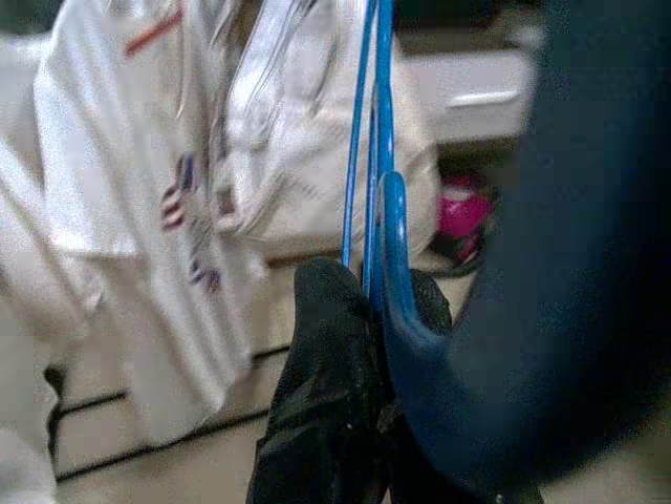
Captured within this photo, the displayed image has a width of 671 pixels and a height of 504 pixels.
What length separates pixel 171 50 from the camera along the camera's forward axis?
0.431 m

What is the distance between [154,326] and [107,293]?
0.254 feet

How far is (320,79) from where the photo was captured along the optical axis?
480 millimetres

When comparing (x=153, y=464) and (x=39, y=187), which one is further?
(x=153, y=464)

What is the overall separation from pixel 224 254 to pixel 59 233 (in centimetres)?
19.8

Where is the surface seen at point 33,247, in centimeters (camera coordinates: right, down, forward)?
(-26.7, 0.0, 37.3)

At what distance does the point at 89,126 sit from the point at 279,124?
209mm

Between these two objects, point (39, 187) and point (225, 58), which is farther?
point (225, 58)

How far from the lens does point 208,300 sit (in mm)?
530

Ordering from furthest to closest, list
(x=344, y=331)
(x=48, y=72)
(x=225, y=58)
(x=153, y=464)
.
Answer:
(x=153, y=464), (x=225, y=58), (x=48, y=72), (x=344, y=331)

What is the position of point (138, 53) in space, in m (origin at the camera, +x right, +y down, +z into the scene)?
(-0.188, -0.185, 0.404)

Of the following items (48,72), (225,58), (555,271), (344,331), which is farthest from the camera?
(225,58)

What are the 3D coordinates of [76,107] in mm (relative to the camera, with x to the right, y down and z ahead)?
(-227, -122, 370)

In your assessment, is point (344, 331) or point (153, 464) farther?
point (153, 464)

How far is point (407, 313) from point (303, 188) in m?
0.475

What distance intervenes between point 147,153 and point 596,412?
433mm

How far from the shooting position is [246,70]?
0.503 m

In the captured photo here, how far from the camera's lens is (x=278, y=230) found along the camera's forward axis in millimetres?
564

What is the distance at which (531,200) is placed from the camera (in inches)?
1.77

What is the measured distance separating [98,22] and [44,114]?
3.69 inches

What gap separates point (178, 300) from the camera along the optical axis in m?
0.494

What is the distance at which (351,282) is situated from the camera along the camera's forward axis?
0.082 meters

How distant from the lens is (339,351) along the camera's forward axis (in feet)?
0.212
